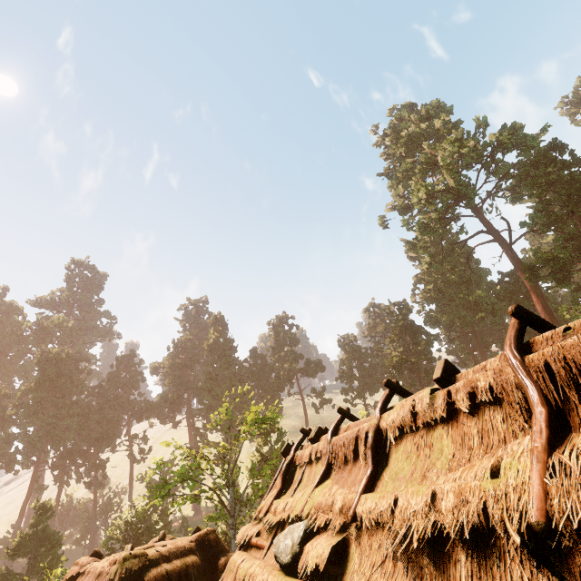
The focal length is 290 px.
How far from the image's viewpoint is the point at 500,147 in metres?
30.5

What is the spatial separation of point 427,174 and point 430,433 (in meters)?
40.6

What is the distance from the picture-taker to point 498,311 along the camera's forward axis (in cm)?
3966

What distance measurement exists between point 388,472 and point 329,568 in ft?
4.12

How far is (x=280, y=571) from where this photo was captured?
4.29 metres

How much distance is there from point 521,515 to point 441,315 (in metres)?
51.3

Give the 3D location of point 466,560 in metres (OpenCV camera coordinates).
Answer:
(1.28, 1.97, 2.12)

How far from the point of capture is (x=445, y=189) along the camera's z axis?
1289 inches

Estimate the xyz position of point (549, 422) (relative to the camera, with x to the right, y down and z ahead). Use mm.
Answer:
(1926, 981, 2158)

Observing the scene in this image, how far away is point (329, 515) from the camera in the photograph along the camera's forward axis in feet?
13.1

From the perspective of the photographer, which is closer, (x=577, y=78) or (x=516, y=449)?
(x=516, y=449)

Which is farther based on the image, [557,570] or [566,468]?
[566,468]

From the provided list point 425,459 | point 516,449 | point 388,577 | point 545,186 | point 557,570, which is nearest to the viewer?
point 557,570

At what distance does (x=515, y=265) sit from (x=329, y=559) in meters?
39.1

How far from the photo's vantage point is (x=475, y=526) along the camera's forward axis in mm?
2117

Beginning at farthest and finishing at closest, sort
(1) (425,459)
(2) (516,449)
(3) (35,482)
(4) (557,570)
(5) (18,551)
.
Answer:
(3) (35,482), (5) (18,551), (1) (425,459), (2) (516,449), (4) (557,570)

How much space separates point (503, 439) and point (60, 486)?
2328 inches

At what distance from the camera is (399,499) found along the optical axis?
2.96 meters

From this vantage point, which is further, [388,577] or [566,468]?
[388,577]

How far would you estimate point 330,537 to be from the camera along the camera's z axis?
3.60 meters

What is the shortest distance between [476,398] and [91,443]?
175 feet

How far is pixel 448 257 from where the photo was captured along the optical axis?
41188 millimetres

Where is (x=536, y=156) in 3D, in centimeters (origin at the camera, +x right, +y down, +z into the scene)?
(2566, -1399, 3036)
